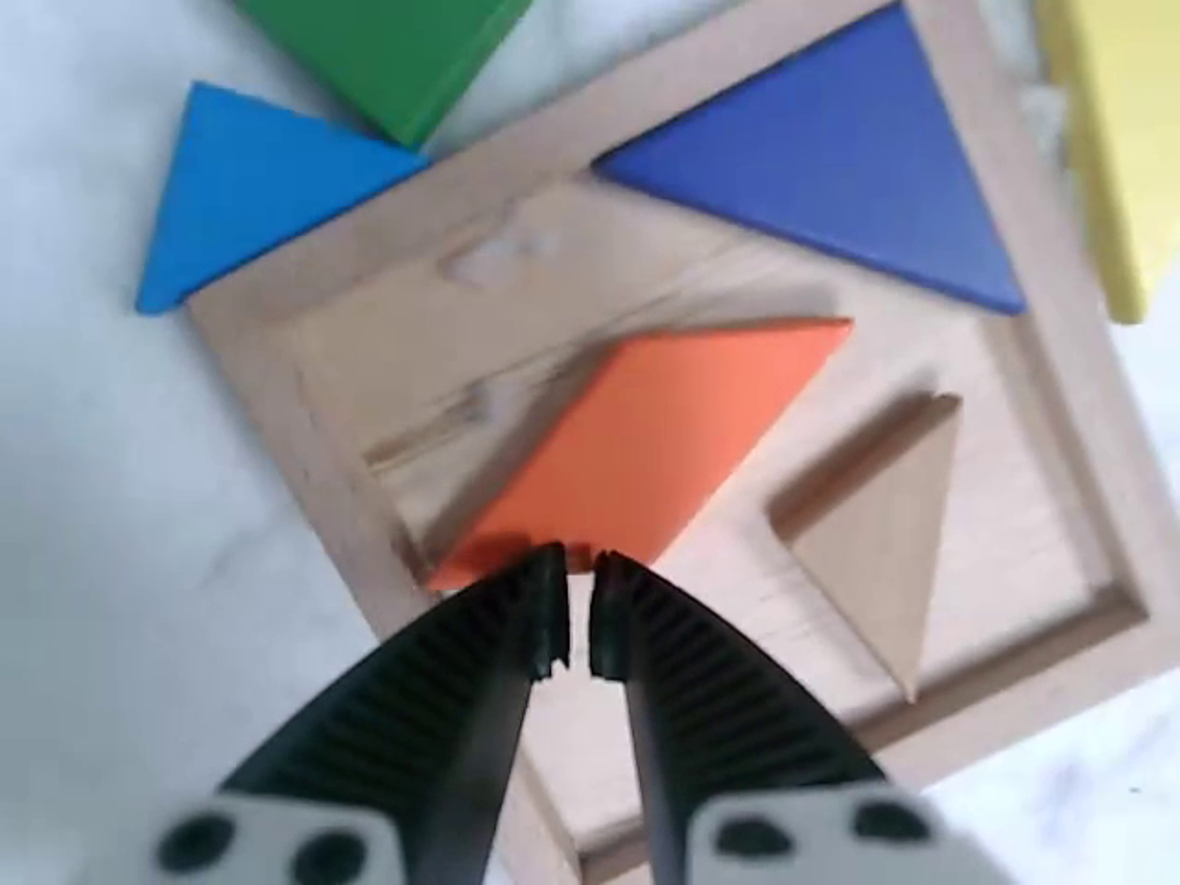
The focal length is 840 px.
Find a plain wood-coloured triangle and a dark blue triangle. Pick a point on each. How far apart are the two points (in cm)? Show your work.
Plain wood-coloured triangle: pixel (861, 533), depth ≈ 13.3 cm
Dark blue triangle: pixel (830, 152), depth ≈ 12.0 cm
Difference across the image ≈ 5.7 cm
Depth difference = 13.3 - 12.0 = 1.3 cm
Total distance = √(difference across the image² + depth difference²) = √(5.7² + 1.3²) = 5.8 cm
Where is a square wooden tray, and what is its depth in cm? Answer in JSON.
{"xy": [395, 360], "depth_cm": 13.2}
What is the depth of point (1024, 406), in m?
0.133
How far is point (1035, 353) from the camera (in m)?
0.129
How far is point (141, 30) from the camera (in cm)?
12.4
